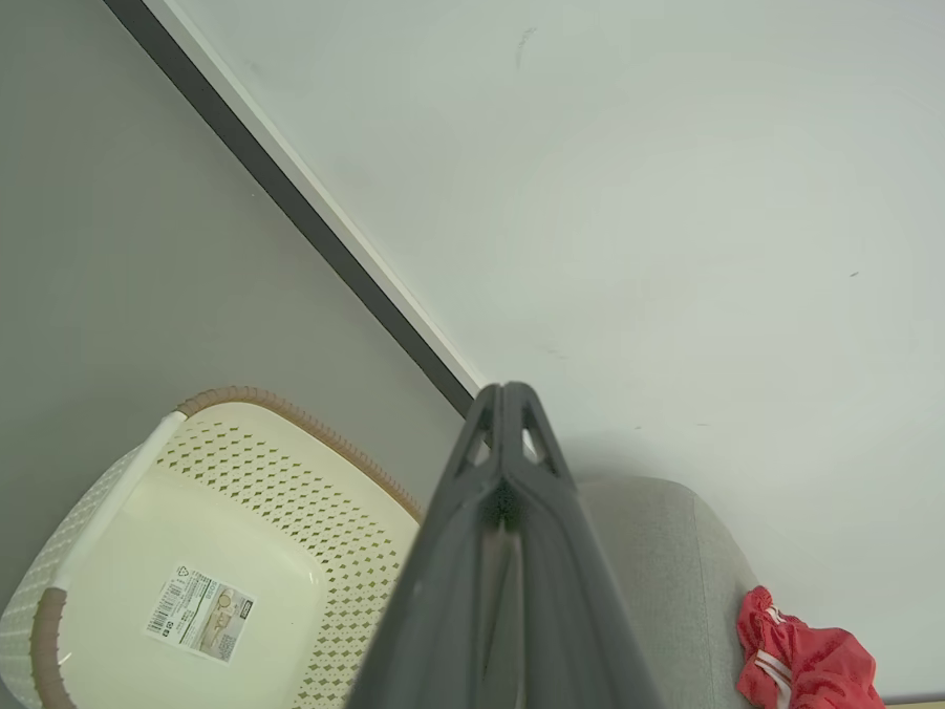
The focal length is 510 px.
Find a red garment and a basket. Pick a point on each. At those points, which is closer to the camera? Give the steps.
Red garment: at (811, 663), depth ≈ 55.8 cm
Basket: at (195, 607), depth ≈ 43.1 cm
Depths: 43.1 < 55.8
Closer: basket
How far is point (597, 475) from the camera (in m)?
0.892
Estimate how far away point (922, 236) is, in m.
0.545
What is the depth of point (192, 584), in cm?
43.4
